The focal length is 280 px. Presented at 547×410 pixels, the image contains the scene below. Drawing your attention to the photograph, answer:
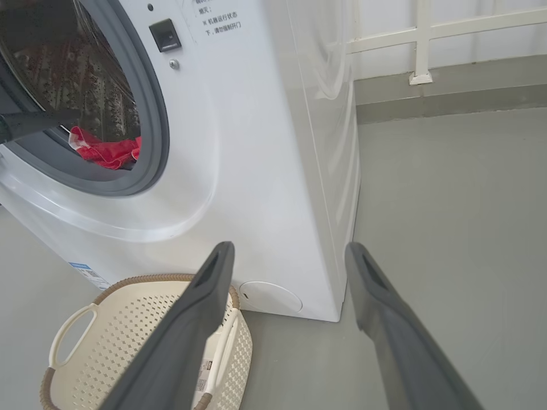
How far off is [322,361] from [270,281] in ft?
0.467

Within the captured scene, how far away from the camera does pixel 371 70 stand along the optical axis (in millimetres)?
924

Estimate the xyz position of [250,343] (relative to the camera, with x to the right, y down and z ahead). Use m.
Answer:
(-0.035, 0.207, 0.415)

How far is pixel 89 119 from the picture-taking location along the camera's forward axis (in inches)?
19.34

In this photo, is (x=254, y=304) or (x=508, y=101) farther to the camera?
(x=508, y=101)

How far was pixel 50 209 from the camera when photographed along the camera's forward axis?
0.440 metres

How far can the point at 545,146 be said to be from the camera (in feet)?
1.930

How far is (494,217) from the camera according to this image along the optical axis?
0.499 m

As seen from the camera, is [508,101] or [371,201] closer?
[371,201]

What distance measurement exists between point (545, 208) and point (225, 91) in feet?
1.951

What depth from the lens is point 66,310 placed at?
2.091 ft

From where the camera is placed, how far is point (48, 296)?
0.695 meters

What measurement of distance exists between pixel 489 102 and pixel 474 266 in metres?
0.559

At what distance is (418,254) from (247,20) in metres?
0.463

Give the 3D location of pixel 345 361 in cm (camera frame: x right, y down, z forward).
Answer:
(10.2, 22.4, 39.3)

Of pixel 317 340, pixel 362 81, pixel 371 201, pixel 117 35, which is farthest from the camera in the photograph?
pixel 362 81

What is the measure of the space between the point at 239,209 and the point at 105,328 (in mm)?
348

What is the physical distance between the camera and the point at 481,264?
44.0cm

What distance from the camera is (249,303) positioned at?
1.518 feet

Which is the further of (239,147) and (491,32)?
(491,32)

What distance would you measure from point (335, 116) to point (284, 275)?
0.222 metres

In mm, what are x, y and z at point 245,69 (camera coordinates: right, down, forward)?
(-21, -99, 203)

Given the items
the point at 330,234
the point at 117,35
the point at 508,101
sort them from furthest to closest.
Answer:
the point at 508,101
the point at 330,234
the point at 117,35
